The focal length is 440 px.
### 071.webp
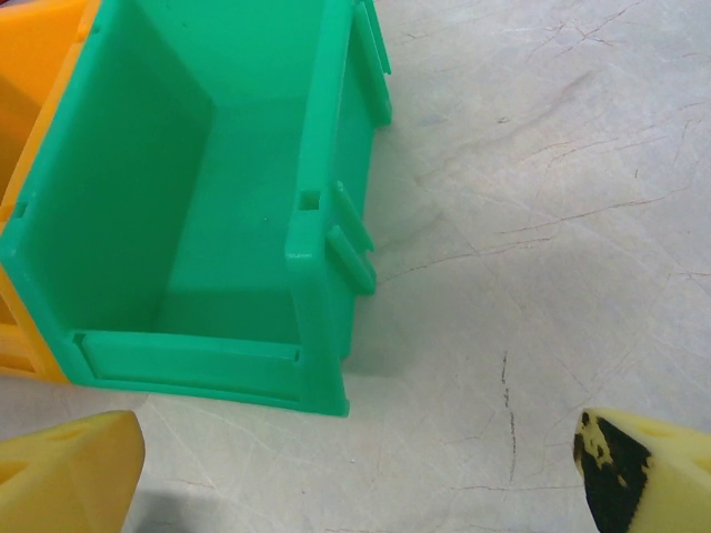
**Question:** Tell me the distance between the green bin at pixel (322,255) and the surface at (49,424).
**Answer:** Just about 19.2 centimetres.

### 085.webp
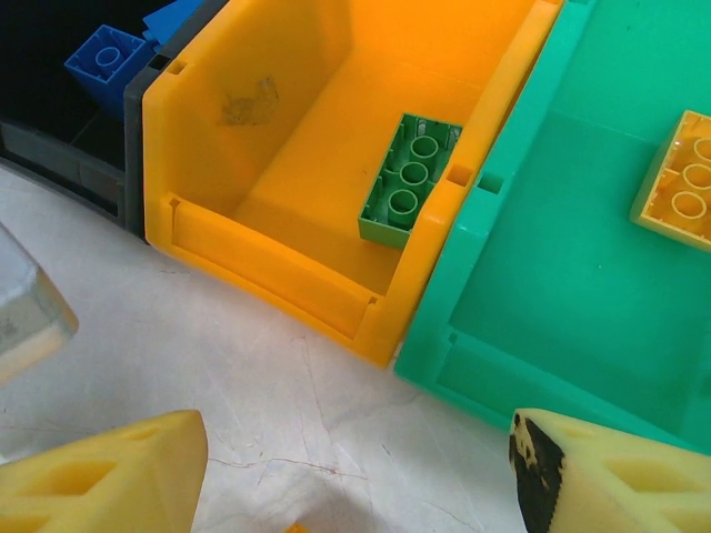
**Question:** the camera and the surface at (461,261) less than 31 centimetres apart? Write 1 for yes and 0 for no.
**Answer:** 1

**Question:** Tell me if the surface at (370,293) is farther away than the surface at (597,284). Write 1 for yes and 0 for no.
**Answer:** 0

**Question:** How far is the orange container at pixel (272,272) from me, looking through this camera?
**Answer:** The depth is 17.2 centimetres.

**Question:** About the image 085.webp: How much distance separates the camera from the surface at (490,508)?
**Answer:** I'd estimate 16.8 centimetres.

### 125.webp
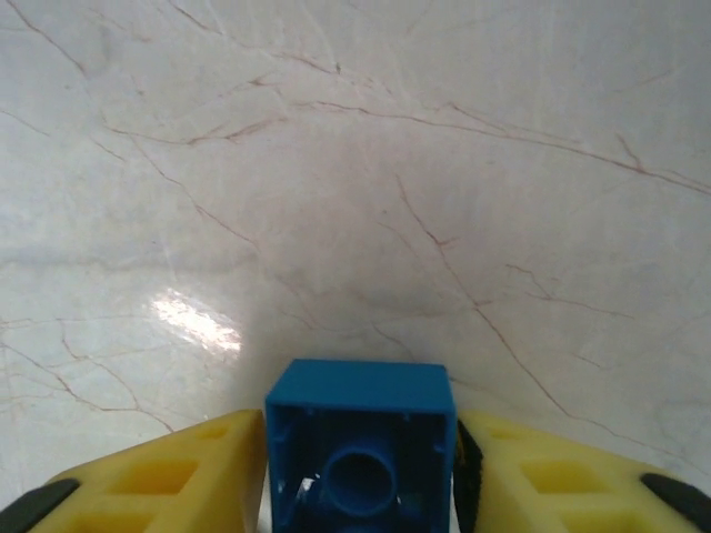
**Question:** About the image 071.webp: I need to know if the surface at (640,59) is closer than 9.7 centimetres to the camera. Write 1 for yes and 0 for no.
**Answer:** 0

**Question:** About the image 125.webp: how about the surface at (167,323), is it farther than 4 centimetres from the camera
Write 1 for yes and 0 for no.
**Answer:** 1

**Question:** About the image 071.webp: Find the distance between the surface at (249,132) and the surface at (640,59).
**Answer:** 19.6 centimetres

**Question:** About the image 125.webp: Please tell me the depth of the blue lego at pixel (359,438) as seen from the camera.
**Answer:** Approximately 7.9 centimetres.

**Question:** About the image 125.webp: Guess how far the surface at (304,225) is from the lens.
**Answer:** Depth: 9.2 centimetres.

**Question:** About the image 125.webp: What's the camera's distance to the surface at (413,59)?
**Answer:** It's about 8.4 centimetres away.

